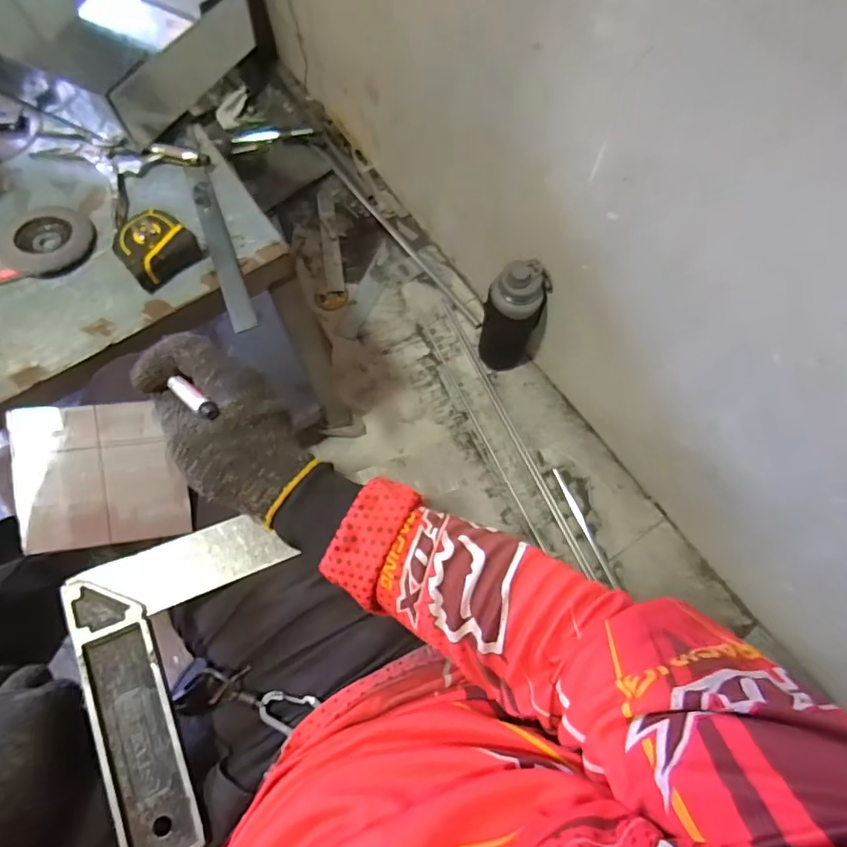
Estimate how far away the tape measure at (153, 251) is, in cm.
55.9
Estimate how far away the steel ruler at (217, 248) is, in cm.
58.2
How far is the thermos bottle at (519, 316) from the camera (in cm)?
100.8
